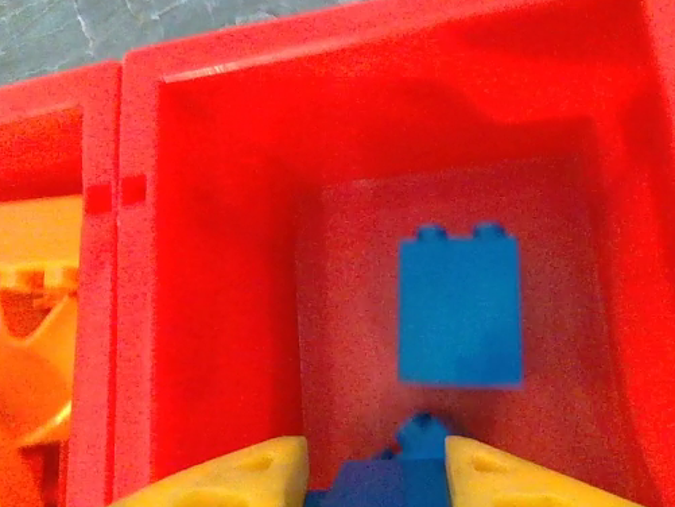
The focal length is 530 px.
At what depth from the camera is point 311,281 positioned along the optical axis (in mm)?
181

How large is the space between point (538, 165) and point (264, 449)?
125 mm

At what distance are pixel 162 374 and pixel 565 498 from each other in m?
0.08

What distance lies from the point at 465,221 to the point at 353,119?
0.183 feet

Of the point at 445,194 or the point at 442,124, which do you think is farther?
the point at 445,194

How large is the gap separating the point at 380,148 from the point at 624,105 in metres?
0.07

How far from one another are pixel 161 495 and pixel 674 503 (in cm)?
10.4

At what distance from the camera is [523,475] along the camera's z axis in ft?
0.24

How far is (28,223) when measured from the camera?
6.01 inches

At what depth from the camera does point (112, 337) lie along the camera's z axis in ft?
0.37

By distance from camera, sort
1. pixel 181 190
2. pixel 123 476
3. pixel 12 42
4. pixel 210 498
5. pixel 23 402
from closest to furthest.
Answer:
1. pixel 210 498
2. pixel 123 476
3. pixel 181 190
4. pixel 23 402
5. pixel 12 42

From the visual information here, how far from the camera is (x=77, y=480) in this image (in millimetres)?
106

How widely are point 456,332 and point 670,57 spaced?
0.251 feet

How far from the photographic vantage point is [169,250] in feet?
0.38

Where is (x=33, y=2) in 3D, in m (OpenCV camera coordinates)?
(-0.141, -0.117, 0.257)

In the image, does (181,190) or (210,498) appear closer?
(210,498)

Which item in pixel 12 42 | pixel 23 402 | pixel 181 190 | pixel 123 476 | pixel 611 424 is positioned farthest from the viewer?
pixel 12 42

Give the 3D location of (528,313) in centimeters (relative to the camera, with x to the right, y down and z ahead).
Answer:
(5.9, 1.9, 15.8)

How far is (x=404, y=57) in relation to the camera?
0.367ft

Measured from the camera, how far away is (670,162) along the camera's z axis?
0.09 m

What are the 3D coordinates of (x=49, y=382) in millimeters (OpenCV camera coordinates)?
(-87, 39, 164)

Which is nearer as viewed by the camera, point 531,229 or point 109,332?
point 109,332

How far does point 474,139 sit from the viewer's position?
151mm
